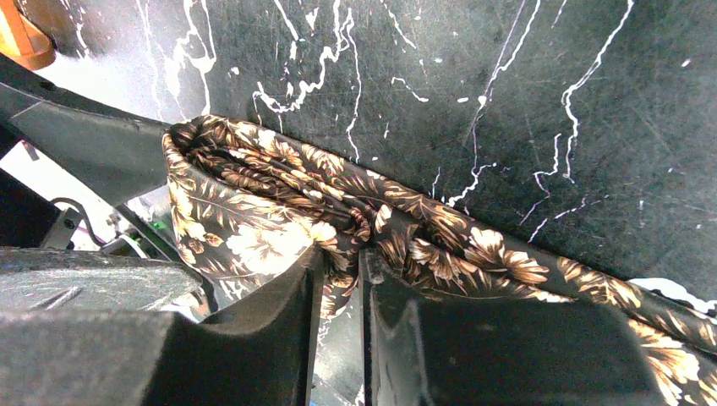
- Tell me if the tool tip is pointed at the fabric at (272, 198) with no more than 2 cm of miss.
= No
